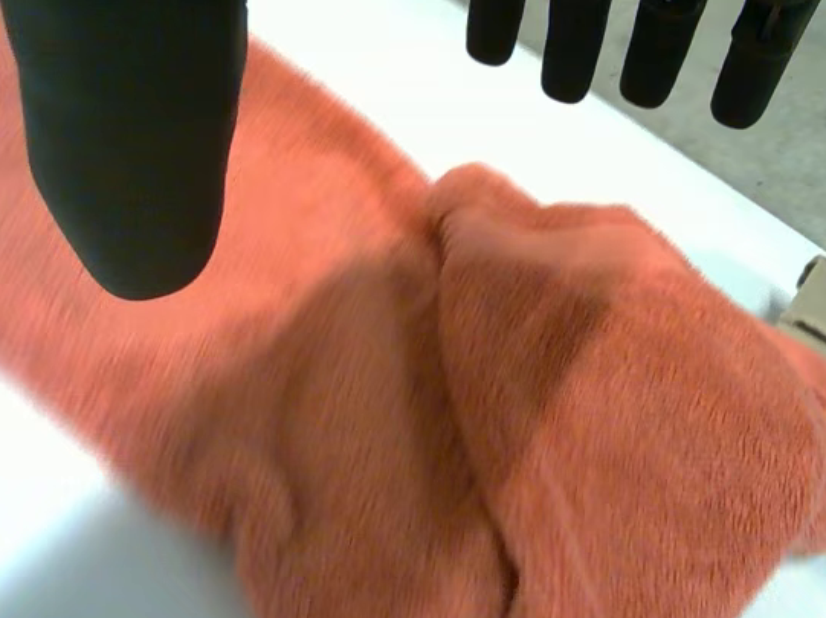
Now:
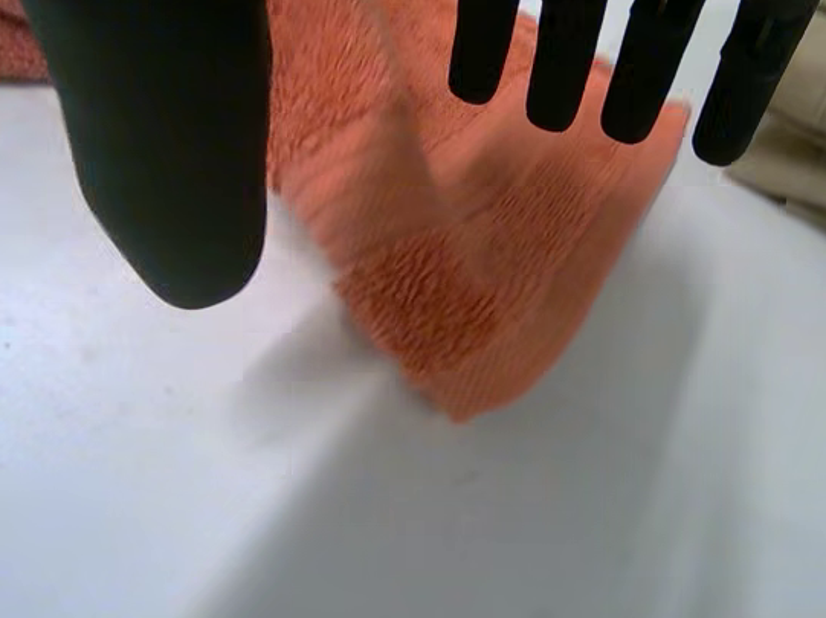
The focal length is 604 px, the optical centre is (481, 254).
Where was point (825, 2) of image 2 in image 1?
[815, 325]
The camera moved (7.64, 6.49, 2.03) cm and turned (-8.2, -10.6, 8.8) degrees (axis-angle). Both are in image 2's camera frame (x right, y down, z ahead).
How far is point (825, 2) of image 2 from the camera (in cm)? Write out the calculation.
Same point in image 1: (815, 325)
Lens distortion: small
Without the rotation = (815, 325) rotated by (8.2, 10.6, -8.8) degrees = (980, 174)
Shift in y = 174 - 2 = 172 px
Pixels from centre = 174 - 254 = -80 px
Depth = (focal length · move down - pixels from centre · move ahead) / shift = (604 · 6.49 - (-80) · 2.03) / 172 = (3919.96 - (-162.4)) / 172 = 4082.36 / 172 = 23.7 cm
